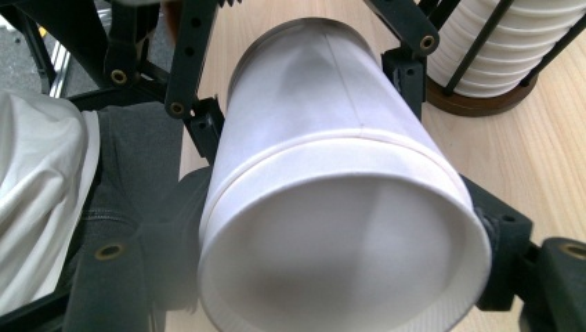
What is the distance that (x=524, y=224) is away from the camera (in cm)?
6.8

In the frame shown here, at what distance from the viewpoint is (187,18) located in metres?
0.100

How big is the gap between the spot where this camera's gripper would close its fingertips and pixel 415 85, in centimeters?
5.7

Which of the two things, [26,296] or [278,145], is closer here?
[278,145]

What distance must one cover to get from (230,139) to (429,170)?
48mm

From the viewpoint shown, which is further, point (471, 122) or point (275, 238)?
point (471, 122)

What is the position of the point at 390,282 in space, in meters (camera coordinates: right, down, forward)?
(0.025, 0.029, 0.075)

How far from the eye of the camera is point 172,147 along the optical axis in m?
0.375

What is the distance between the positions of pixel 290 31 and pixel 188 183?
6.4 cm

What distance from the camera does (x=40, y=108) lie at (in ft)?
1.152

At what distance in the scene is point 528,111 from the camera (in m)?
0.254

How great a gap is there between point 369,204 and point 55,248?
13.86 inches

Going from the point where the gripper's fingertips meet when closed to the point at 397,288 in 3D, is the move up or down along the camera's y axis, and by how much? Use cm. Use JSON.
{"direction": "down", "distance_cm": 2.5}

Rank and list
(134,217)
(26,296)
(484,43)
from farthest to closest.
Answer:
(134,217), (26,296), (484,43)

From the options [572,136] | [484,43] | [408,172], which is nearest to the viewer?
[408,172]

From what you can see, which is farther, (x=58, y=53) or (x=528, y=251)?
(x=58, y=53)

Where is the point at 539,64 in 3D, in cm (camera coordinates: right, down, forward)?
(18.9, -7.7, 22.7)

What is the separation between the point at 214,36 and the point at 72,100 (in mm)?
377

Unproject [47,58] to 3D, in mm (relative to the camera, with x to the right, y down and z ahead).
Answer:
(-1017, -443, 1239)

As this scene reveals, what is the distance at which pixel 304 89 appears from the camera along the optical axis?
0.076 m

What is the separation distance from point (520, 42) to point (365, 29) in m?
0.147

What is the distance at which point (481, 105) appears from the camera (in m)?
0.248

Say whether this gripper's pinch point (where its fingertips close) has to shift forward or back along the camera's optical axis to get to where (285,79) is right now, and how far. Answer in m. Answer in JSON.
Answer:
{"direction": "back", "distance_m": 0.030}

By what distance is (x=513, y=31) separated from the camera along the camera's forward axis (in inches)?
7.42

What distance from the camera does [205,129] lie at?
0.122 meters

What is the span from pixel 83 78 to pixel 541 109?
1.454 meters

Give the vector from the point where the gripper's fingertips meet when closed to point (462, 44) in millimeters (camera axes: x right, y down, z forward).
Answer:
(114, -94, 103)
